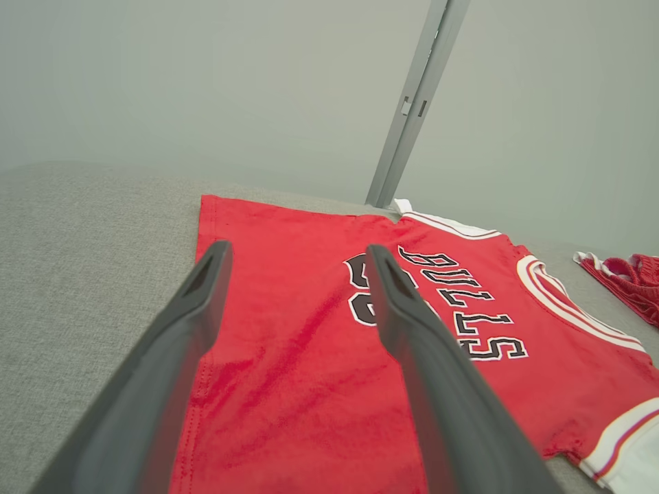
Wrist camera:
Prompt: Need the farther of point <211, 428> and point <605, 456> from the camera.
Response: Point <605, 456>

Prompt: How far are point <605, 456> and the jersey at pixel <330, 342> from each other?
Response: About 19.1 centimeters

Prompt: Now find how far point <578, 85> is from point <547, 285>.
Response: About 69.9 centimeters

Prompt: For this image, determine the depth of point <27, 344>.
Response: About 18.1 centimeters

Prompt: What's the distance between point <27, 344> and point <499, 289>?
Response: About 40.4 centimeters

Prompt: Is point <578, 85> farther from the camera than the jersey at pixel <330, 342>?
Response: Yep

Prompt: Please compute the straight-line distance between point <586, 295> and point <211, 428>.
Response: About 45.5 centimeters

